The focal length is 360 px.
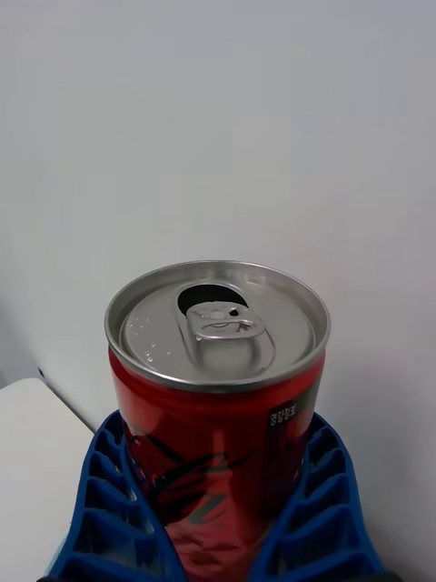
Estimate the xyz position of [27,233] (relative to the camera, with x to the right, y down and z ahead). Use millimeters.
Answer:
(-249, -81, 473)

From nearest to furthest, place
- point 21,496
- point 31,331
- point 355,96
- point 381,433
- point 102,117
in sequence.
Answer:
point 355,96 < point 381,433 < point 102,117 < point 21,496 < point 31,331

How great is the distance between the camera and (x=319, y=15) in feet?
0.439

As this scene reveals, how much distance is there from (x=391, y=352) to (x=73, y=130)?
0.943ft

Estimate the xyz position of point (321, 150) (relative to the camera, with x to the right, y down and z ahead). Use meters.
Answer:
(0.046, -0.061, 0.152)

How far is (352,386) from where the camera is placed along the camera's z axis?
0.606ft

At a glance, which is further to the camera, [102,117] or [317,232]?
[102,117]

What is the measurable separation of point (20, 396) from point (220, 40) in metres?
0.704

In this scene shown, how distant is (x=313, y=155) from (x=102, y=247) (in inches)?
9.04

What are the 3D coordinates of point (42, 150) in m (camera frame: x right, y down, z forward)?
(-0.170, -0.142, 0.349)

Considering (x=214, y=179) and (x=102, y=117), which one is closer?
(x=214, y=179)

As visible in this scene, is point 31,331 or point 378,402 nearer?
point 378,402

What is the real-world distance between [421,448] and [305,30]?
0.192 meters

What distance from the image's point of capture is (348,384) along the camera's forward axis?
187mm

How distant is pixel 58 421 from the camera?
0.605m

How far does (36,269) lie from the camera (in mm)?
501

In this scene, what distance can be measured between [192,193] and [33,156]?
0.248 m

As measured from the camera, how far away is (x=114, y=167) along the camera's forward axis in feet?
0.880

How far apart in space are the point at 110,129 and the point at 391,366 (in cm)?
23.7

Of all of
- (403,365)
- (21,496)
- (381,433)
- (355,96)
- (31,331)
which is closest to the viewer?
(355,96)

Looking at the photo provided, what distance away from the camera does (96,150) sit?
27.9 centimetres

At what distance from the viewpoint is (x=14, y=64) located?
0.327 m

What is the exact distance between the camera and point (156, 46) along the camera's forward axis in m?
0.196
